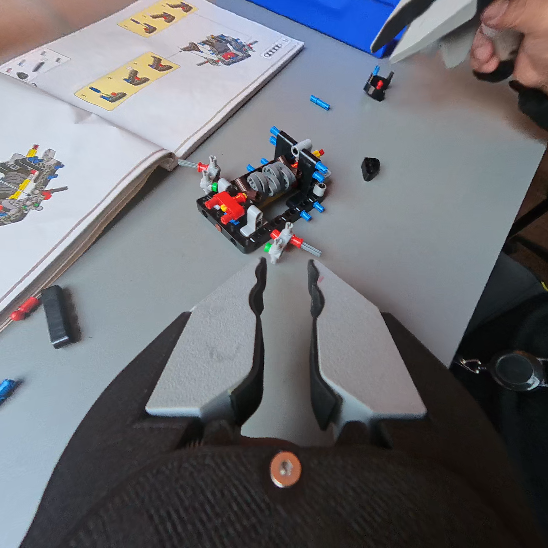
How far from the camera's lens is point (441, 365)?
71 millimetres

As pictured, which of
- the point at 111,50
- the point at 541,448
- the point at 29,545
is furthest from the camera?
the point at 111,50

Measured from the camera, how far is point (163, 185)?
0.219 meters

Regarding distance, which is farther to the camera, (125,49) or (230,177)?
(125,49)

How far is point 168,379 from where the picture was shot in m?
0.072

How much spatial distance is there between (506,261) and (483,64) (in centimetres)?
24.0

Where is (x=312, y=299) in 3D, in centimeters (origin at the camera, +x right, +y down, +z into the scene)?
(1.7, 1.1, 11.2)

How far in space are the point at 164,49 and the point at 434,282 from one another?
0.364 meters

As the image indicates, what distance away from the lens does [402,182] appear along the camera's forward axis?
24.8 centimetres

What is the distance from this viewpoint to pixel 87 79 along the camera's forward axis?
0.264 meters

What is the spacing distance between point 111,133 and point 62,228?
90 millimetres

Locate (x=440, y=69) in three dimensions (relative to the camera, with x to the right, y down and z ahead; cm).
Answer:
(23.1, -28.0, 36.3)

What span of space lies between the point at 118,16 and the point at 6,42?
0.115 meters

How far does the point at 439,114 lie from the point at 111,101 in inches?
13.69

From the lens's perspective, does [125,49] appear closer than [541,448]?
No

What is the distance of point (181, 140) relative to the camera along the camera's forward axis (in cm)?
23.8

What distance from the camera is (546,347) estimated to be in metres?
0.182

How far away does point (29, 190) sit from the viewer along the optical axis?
19.2cm

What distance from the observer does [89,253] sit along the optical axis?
184 mm

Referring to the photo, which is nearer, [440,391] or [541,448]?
[440,391]

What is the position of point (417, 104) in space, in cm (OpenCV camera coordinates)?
(17.3, -20.2, 31.6)

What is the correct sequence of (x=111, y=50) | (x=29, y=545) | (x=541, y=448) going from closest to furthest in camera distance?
(x=29, y=545) < (x=541, y=448) < (x=111, y=50)

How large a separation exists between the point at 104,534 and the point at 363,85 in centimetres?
41.0
